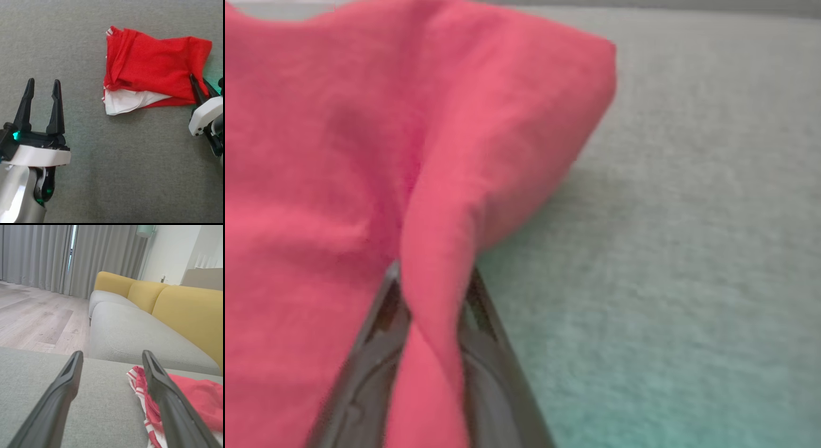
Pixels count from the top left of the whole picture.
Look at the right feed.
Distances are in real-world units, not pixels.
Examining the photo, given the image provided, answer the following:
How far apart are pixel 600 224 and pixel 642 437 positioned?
5.4cm

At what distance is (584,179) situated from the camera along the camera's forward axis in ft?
0.47

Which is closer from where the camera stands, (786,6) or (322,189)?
(322,189)

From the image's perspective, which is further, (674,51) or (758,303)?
(674,51)

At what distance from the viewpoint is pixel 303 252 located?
93mm

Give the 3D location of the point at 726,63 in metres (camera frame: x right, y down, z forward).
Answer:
(0.075, -0.060, 0.195)

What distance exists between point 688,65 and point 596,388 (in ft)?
0.46

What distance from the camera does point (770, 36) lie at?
21.4cm

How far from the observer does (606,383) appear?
10.0 centimetres

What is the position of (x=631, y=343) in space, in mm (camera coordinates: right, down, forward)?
(23, 26, 106)

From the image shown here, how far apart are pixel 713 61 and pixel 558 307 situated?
0.13m

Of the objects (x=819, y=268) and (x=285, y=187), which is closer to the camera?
(x=285, y=187)

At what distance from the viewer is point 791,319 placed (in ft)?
0.37

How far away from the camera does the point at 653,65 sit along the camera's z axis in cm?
19.1

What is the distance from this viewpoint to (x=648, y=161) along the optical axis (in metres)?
0.15

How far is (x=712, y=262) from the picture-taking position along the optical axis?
4.85 inches

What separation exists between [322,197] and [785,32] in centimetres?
20.8
